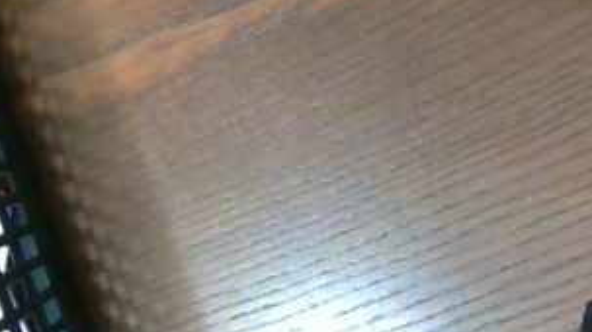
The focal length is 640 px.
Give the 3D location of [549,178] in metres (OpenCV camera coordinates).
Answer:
(0.084, 0.004, 0.212)

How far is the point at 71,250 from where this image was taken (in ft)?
0.818

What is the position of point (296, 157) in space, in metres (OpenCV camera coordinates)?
(0.000, -0.003, 0.227)

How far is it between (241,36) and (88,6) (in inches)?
2.40

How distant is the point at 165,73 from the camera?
23.1 centimetres

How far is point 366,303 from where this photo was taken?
0.756 ft

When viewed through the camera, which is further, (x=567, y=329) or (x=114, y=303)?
(x=114, y=303)

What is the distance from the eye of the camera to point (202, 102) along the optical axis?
9.07 inches

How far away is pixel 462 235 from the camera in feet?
0.724

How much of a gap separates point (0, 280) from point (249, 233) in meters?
0.085

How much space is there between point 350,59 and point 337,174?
4.1cm

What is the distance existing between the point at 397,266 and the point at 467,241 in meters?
0.026

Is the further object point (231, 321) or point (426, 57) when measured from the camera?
point (231, 321)

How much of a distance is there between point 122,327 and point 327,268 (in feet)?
0.279

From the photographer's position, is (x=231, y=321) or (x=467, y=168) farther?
(x=231, y=321)

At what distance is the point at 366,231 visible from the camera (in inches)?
8.92

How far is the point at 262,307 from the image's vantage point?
0.782 ft

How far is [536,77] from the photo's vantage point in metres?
0.208

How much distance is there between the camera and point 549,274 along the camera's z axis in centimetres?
21.7

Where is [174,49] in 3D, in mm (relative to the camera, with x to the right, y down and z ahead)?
(-45, -43, 229)
